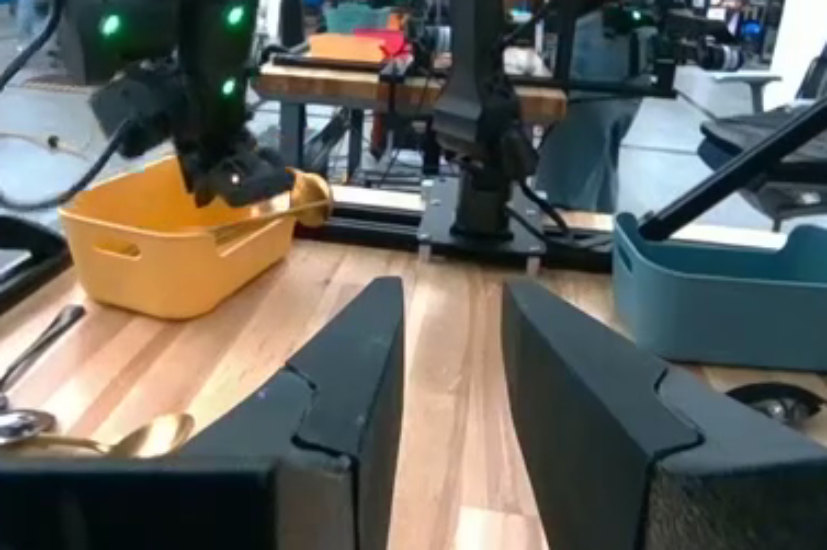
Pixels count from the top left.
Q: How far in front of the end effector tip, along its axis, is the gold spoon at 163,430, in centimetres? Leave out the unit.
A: 24.1
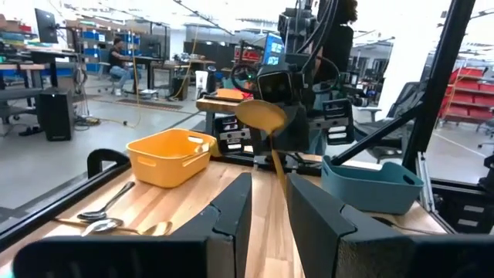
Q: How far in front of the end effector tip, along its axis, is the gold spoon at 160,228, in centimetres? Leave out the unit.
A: 23.5
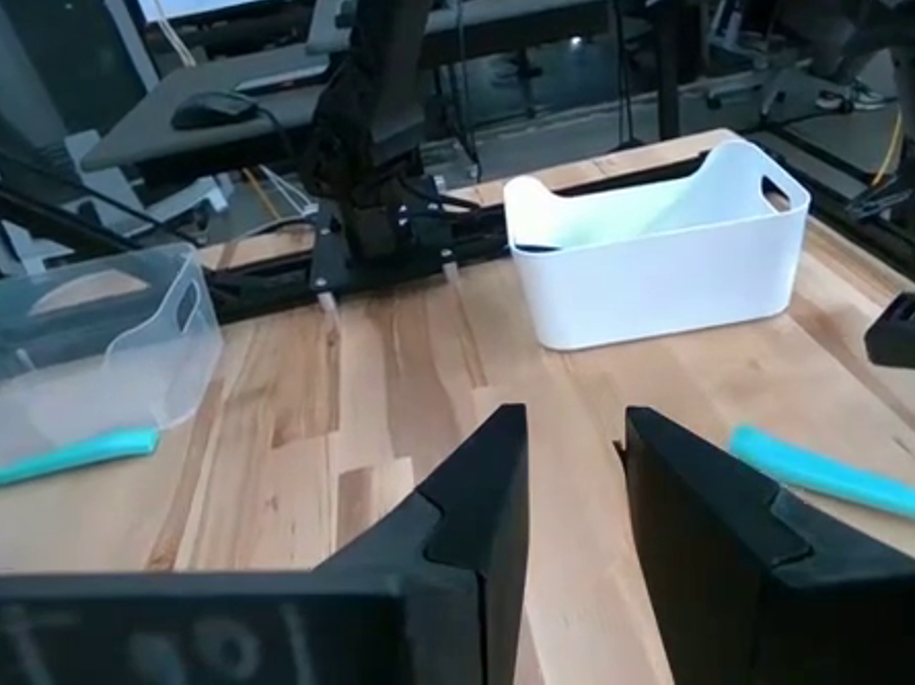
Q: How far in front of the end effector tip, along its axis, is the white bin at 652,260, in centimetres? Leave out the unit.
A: 31.0
